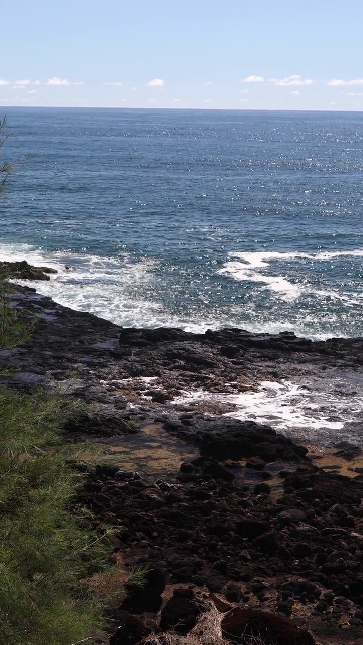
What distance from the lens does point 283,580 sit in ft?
50.3

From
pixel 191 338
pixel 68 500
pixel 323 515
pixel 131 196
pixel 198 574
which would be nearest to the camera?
pixel 68 500

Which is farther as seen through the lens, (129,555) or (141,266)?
(141,266)

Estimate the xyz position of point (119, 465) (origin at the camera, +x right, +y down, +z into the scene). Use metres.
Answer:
(-1.80, 4.19, 20.98)

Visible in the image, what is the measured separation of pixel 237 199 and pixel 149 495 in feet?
209

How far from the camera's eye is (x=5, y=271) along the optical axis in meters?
11.2

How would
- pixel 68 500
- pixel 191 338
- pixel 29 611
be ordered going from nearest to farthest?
pixel 29 611 < pixel 68 500 < pixel 191 338

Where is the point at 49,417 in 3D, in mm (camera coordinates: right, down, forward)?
(-2050, 1472, 11125)

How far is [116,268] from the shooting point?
4794 centimetres

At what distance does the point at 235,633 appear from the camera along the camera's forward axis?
40.7 ft

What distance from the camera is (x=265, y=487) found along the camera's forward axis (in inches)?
777

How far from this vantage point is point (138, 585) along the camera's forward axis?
1450 cm

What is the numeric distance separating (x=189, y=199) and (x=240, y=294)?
37.5 metres

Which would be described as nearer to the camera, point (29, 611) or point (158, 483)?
point (29, 611)

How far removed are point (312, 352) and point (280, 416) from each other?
22.8 ft

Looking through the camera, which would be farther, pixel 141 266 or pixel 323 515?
pixel 141 266

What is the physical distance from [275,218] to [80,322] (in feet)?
128

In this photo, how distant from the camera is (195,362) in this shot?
2950 centimetres

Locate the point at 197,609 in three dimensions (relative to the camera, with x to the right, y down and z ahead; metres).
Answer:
(0.31, 5.52, 13.80)

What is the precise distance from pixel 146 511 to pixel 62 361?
12.1 m

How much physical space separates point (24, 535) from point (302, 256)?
45.7 metres

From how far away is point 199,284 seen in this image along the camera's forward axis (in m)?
44.7

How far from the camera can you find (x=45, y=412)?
10.8m
